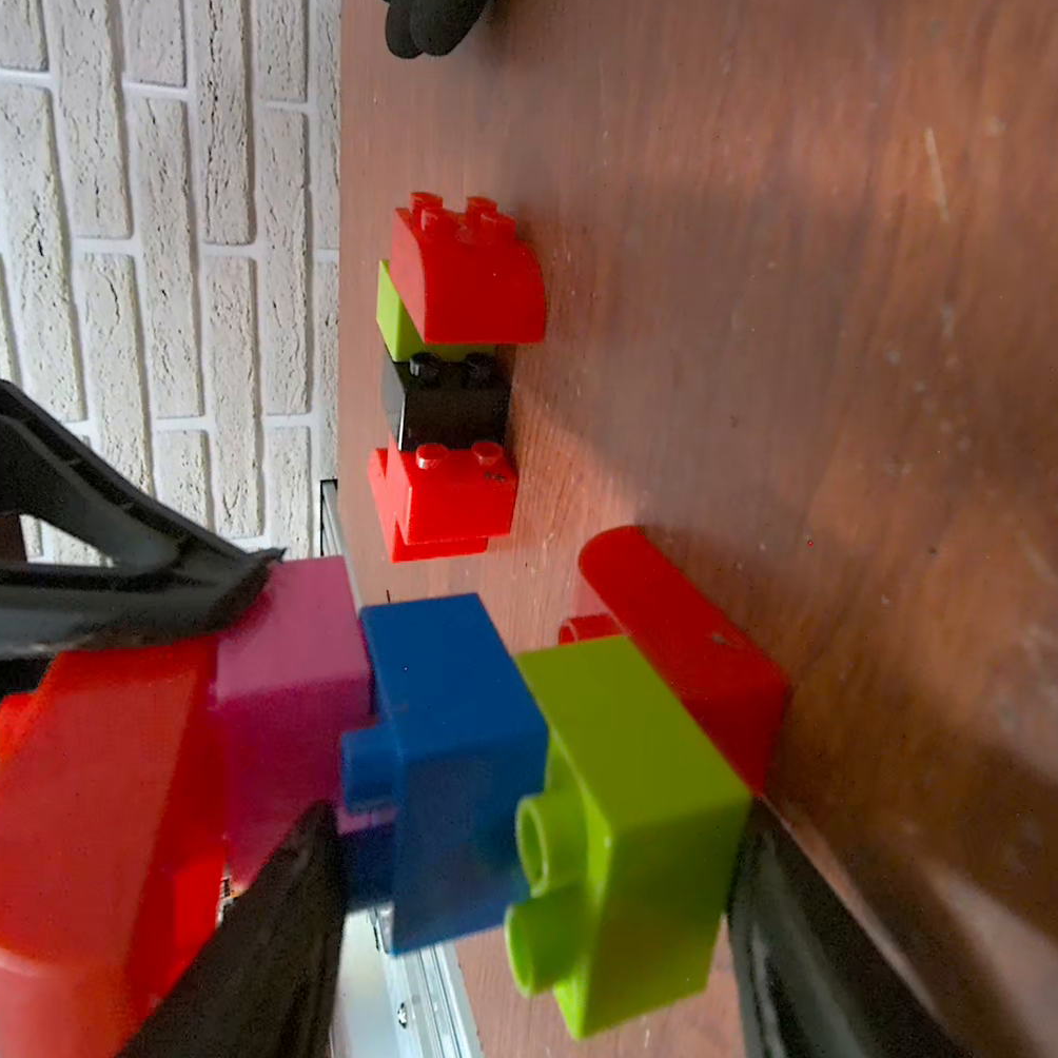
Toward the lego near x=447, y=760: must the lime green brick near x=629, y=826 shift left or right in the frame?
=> Left.
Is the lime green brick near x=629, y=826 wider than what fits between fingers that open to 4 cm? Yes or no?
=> No.
